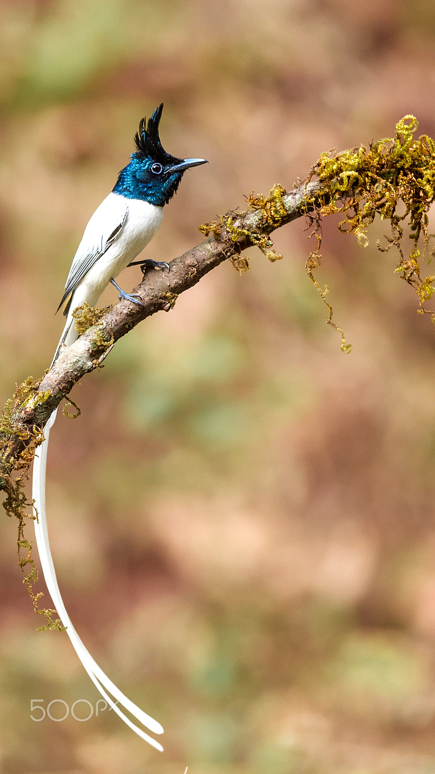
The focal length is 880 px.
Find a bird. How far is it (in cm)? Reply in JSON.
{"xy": [88, 284], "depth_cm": 59.8}
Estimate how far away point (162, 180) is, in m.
0.597
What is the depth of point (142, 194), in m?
0.595
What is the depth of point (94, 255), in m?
0.589
